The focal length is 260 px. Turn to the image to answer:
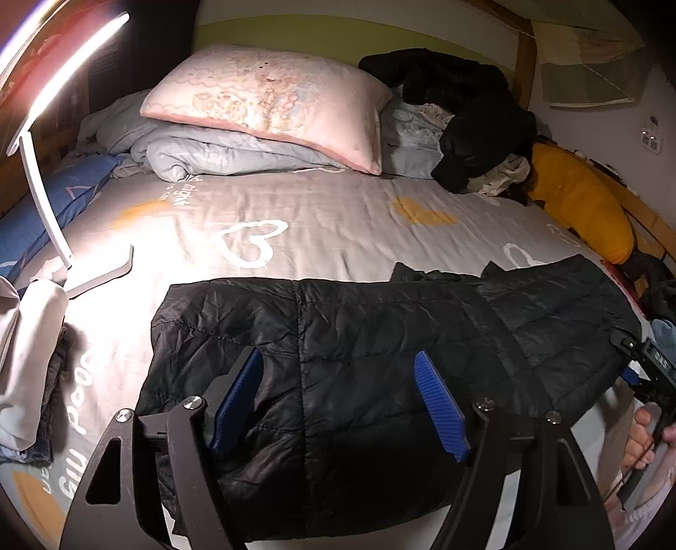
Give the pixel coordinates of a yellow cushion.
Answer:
(583, 203)

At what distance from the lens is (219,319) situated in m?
0.166

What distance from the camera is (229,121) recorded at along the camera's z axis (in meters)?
0.526

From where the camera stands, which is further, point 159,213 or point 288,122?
point 288,122

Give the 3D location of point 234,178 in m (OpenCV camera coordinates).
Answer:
(-0.249, -0.252, 0.574)

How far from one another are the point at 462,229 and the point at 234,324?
0.458 m

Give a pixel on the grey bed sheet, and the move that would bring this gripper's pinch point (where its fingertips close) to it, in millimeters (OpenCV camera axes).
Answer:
(296, 220), offset (-67, -139, 310)

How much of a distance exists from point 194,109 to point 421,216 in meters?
0.610

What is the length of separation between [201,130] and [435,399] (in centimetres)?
75.5

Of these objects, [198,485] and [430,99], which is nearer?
[198,485]

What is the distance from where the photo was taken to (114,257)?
305 mm

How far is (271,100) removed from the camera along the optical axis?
514mm

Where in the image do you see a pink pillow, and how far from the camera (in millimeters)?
(271, 102), 516 millimeters

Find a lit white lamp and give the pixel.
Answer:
[32,169]

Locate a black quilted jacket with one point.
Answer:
(380, 339)

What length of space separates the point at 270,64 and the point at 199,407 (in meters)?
0.740

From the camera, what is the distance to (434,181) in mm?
674

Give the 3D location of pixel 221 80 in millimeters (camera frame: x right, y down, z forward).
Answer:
(-287, -503, 464)

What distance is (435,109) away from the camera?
70.3 cm

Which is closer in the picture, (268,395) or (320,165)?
(268,395)

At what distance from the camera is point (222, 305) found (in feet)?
0.570

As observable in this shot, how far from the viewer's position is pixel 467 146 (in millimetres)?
568
